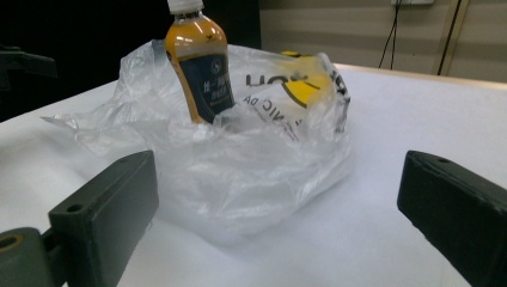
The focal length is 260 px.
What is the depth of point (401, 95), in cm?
35.6
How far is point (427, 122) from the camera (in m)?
0.29
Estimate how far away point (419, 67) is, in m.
1.36
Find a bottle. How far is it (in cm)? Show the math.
Position in the image: (196, 40)
Opposite edges: (172, 63), (226, 57)
Apparent size = √((226 − 172)² + (63 − 57)²) = 54 px
Physical size ≈ 5.2 cm
Distance from the camera = focal length × physical size ÷ apparent size = 260 × 5.2 ÷ 54 = 25.0 cm
